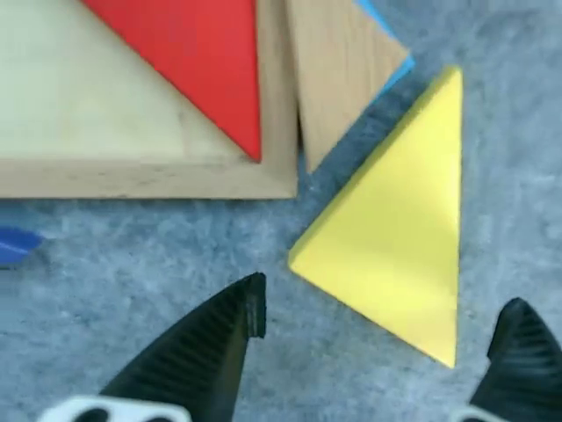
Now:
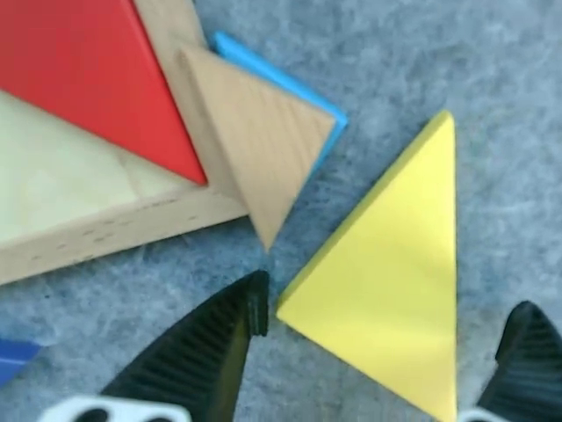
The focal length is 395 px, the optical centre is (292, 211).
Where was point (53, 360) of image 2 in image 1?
[53, 257]
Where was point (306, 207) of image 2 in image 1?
[348, 144]
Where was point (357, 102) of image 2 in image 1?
[425, 48]
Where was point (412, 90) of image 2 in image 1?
[479, 46]
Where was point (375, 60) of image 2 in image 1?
[453, 8]
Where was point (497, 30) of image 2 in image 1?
out of view
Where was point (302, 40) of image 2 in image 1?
out of view
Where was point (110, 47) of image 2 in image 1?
out of view
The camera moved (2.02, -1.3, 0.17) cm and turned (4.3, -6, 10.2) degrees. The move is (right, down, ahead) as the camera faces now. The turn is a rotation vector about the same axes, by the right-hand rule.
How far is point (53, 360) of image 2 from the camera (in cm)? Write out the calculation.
Match in image 1: (53, 257)
Lens distortion: small
With the camera's turn undone = (53, 257) rotated by (-4.3, 6, -10.2) degrees = (117, 321)
Parallax in x = 117 − 53 = 64 px
Pixels from centre = 117 − 292 = -175 px
Depth = (focal length × move right − pixels from centre × move ahead) / parallax = (395 × 2.02 − (-175) × 0.17) / 64 = (797.9 − (-29.75)) / 64 = 827.65 / 64 = 12.9 cm
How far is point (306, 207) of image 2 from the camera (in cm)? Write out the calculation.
Match in image 1: (348, 144)
Lens distortion: small
With the camera's turn undone = (348, 144) rotated by (-4.3, 6, -10.2) degrees = (380, 160)
Parallax in x = 380 − 306 = 74 px
Pixels from centre = 380 − 292 = 88 px
Depth = (focal length × move right − pixels from centre × move ahead) / parallax = (395 × 2.02 − 88 × 0.17) / 74 = (797.9 − 14.96) / 74 = 782.94 / 74 = 10.6 cm
